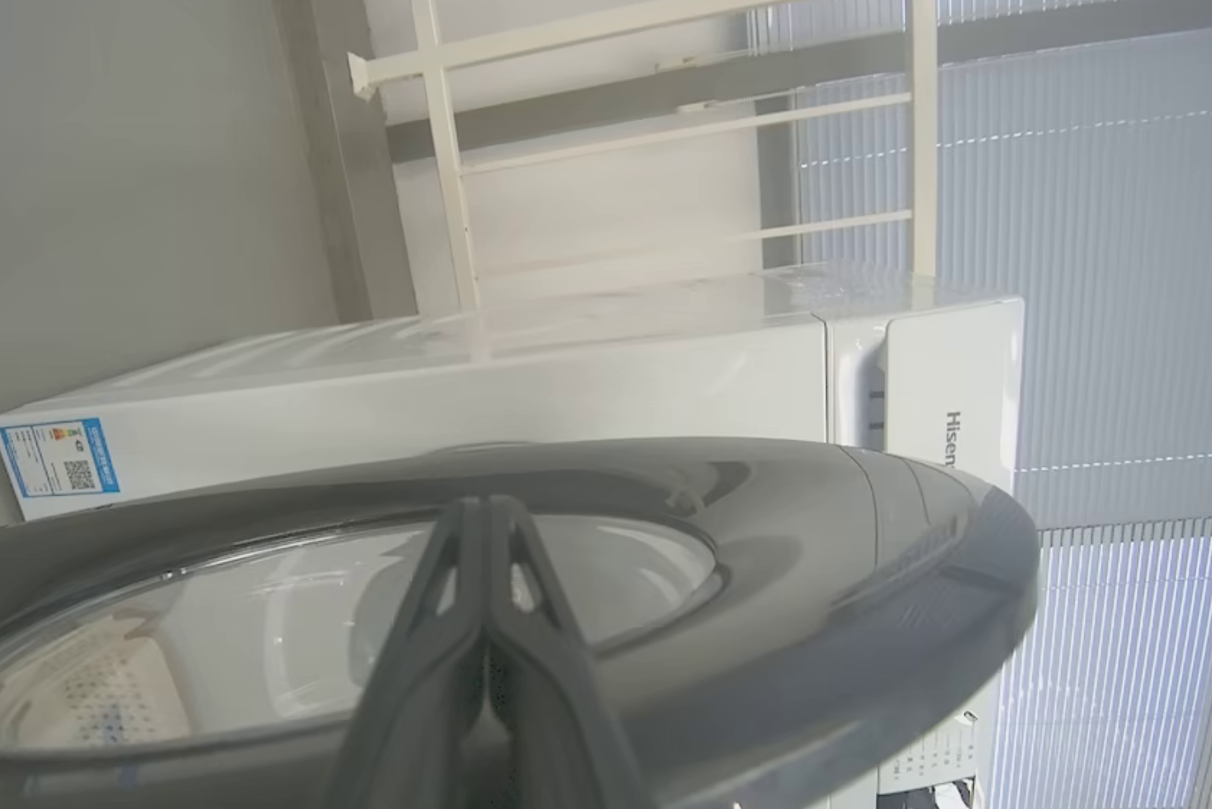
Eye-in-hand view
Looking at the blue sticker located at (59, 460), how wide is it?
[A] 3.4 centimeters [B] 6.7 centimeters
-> [B] 6.7 centimeters
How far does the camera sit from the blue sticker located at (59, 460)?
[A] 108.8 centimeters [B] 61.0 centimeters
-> [B] 61.0 centimeters
